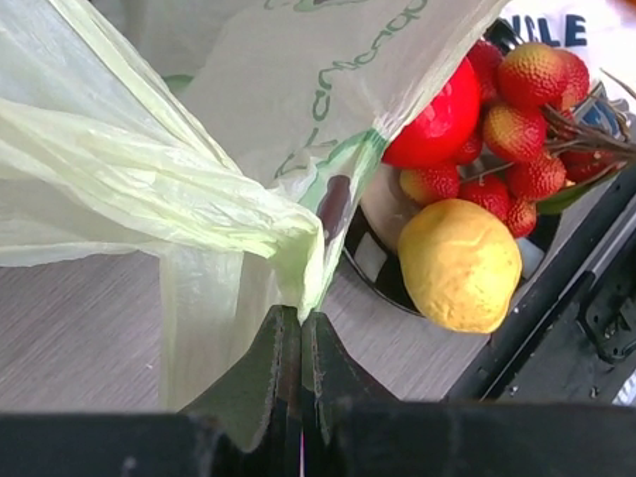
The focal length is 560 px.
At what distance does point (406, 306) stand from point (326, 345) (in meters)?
0.25

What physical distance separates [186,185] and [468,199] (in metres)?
0.26

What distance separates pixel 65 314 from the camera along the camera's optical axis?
291 mm

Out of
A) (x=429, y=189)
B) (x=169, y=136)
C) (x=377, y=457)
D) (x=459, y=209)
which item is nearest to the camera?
(x=377, y=457)

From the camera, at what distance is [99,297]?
299mm

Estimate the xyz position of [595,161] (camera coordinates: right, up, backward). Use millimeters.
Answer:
(182, 50, -364)

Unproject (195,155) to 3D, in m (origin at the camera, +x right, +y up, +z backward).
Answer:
(-0.029, 0.020, -0.132)

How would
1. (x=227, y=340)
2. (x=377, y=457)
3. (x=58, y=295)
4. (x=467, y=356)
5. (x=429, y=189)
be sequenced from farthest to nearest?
1. (x=467, y=356)
2. (x=429, y=189)
3. (x=58, y=295)
4. (x=227, y=340)
5. (x=377, y=457)

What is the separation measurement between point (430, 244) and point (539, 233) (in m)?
0.15

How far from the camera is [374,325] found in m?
0.38

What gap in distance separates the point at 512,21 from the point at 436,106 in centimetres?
16.9

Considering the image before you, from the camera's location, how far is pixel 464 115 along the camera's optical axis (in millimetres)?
317

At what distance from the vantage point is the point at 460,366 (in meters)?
0.42

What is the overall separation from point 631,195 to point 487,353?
22.0 centimetres

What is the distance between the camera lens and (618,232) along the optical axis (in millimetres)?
507

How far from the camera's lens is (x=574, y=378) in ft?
1.55

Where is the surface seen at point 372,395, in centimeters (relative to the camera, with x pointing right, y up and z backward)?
(0.9, -2.5, -8.7)

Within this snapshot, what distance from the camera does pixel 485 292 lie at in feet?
1.03

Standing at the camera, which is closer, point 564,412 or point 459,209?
point 564,412

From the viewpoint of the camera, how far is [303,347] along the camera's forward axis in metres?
0.11

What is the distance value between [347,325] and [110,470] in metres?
0.34

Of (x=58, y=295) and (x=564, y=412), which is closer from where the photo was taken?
(x=564, y=412)

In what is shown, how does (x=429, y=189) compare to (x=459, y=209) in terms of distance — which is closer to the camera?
(x=459, y=209)
